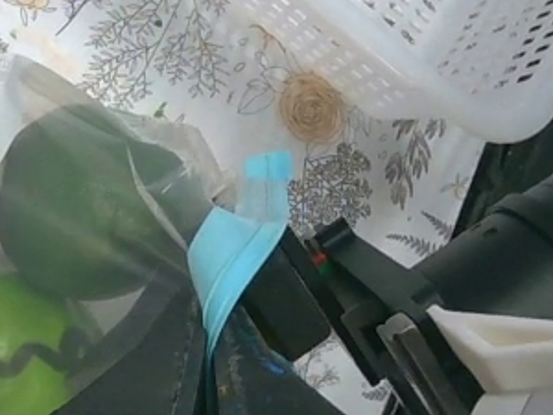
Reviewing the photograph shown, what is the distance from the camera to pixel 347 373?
38.7 cm

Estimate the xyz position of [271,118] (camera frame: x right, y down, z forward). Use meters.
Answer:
(-0.003, -0.048, 0.400)

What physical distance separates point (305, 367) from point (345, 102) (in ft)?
0.498

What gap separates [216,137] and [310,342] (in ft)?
0.844

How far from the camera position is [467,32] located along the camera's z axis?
435 mm

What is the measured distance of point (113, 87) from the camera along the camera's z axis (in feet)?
1.209

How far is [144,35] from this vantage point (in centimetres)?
38.1

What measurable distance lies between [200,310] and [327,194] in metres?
0.281

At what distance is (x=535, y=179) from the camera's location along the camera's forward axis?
462mm

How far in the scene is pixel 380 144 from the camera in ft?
1.389

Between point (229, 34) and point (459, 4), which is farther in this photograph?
point (459, 4)

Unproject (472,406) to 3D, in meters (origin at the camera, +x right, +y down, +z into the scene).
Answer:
(0.038, 0.039, 0.143)

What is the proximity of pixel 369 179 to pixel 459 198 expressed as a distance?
60 mm

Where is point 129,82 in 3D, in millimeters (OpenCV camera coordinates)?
(-76, -65, 372)

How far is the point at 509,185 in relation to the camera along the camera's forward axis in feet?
1.491

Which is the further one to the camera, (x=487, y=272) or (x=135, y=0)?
(x=135, y=0)

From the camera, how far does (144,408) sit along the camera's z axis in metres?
0.083

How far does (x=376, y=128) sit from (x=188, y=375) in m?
0.343

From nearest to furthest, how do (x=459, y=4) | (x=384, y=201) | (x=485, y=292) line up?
(x=485, y=292) → (x=384, y=201) → (x=459, y=4)

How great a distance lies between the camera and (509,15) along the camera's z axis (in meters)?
0.417

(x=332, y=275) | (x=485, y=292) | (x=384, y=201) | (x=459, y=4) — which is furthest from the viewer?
(x=459, y=4)

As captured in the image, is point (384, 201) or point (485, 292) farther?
point (384, 201)
